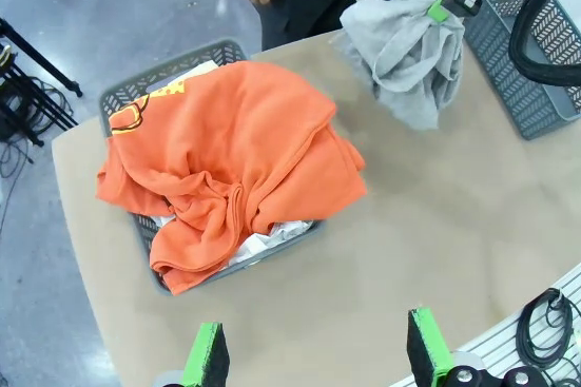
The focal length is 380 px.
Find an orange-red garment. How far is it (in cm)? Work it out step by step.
Pixel: (228, 155)
Edge pixels: (178, 80), (267, 248)
Apparent span = √((267 - 178)² + (248 - 80)²) = 190 px
Physical span ≈ 22.5 cm
Depth = focal length × physical span / apparent span = 380 × 22.5 / 190 = 45.0 cm
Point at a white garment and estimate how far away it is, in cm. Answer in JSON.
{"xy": [273, 242], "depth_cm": 44.8}
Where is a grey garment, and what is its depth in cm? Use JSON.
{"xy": [407, 44], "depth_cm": 41.5}
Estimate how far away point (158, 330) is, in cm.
53.1
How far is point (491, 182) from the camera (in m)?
0.615
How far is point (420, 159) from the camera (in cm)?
61.2
